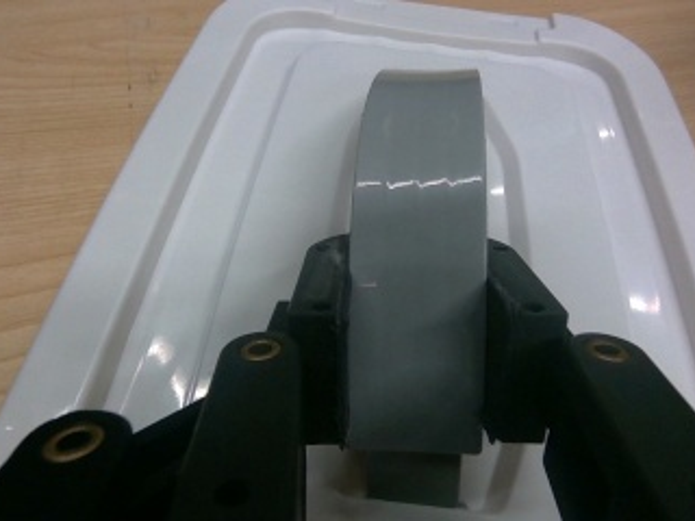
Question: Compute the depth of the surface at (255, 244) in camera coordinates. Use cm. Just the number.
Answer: 14.8

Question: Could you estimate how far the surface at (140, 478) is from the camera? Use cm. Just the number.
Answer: 6.3

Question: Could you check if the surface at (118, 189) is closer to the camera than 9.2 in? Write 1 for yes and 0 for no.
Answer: 1

